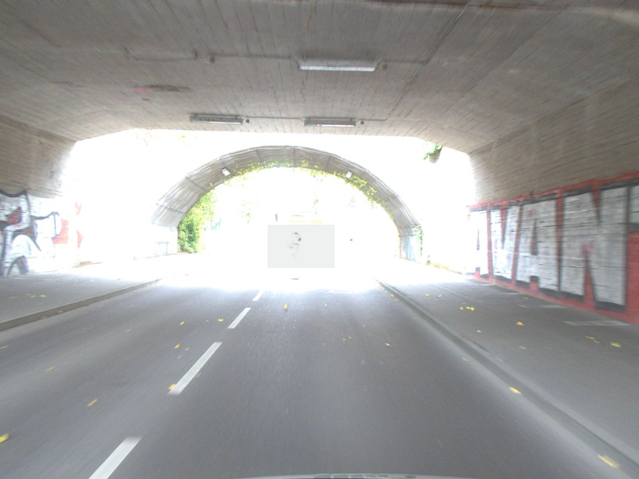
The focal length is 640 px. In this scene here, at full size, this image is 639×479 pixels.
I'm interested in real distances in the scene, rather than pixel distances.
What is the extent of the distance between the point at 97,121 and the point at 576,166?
1431 centimetres

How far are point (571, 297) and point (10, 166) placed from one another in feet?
48.5

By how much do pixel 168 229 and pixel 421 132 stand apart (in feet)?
64.5

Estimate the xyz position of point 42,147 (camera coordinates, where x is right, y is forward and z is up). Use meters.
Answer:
(-8.44, 19.80, 2.67)

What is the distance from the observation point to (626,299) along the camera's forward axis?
11547mm

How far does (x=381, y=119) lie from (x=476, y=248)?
565 cm

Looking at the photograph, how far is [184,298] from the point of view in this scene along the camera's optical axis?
15595 mm

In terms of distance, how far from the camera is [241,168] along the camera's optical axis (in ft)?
123

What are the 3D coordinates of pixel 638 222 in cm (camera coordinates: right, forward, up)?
(556, 1115, 27)

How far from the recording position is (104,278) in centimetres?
2004

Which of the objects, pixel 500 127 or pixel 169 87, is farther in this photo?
pixel 500 127

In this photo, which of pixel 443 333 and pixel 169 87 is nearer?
pixel 443 333

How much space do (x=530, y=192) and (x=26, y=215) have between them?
46.6 feet

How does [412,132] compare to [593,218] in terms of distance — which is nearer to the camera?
[593,218]

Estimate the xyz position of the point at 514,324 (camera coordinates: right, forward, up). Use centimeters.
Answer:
(327, 1072, -136)

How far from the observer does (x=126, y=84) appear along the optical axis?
15622 millimetres

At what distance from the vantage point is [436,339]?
985 centimetres

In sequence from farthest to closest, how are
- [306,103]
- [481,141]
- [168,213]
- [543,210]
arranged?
[168,213], [481,141], [306,103], [543,210]

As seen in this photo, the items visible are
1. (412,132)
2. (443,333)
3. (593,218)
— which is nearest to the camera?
(443,333)

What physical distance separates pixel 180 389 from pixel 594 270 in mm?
9467

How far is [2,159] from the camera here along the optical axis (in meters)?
17.4

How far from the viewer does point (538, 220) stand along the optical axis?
16157 millimetres

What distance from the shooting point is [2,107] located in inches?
646
